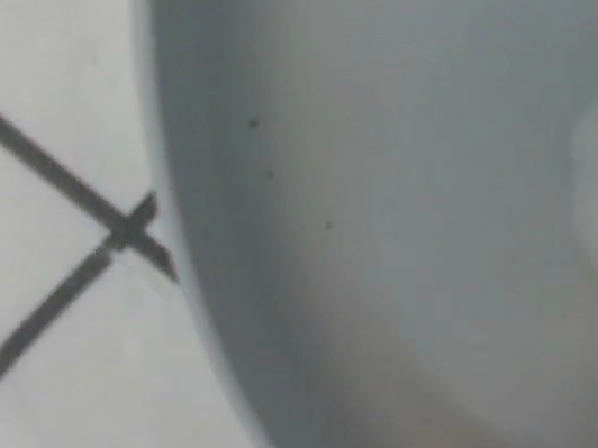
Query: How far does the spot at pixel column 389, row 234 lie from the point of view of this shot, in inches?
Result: Depth: 4.8 in.
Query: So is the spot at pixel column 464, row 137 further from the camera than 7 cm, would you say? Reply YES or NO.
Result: YES
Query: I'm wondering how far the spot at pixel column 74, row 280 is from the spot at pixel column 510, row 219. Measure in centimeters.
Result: Around 5.2 cm, point to point.
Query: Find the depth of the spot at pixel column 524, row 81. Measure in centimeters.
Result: It's roughly 11.9 cm from the lens.
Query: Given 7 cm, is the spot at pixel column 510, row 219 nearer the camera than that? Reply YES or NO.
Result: NO
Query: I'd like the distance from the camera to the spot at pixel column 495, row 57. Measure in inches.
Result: Estimated at 4.6 in.
